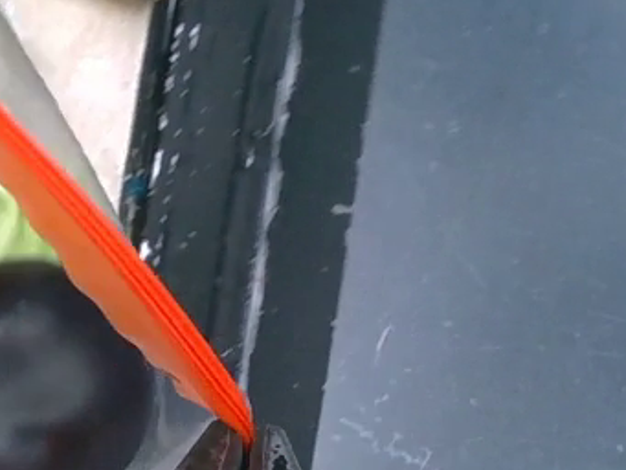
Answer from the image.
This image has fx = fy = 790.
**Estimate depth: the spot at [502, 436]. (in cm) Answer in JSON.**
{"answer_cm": 47.6}

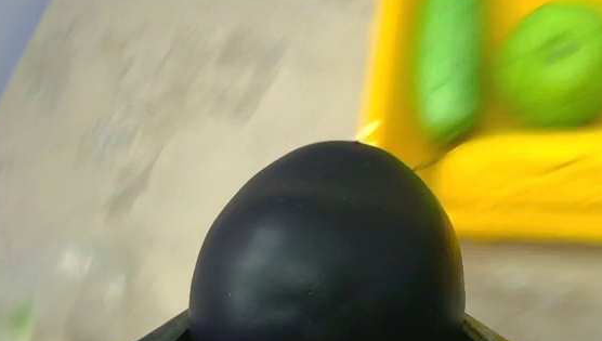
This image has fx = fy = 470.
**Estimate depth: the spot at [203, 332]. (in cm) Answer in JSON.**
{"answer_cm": 10.3}

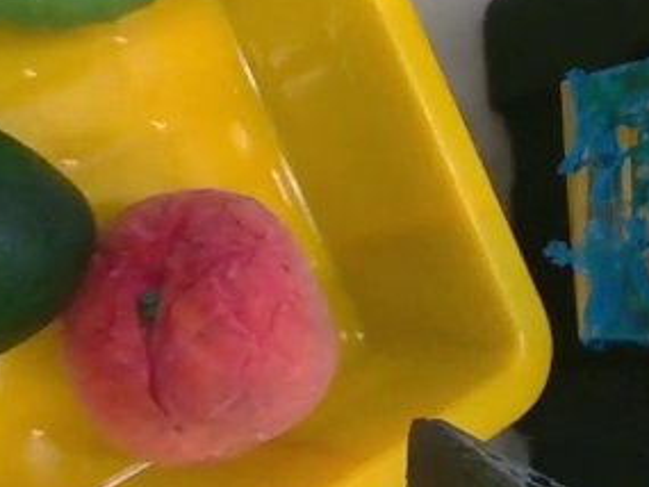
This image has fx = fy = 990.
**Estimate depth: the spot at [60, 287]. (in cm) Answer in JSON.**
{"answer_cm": 20.6}

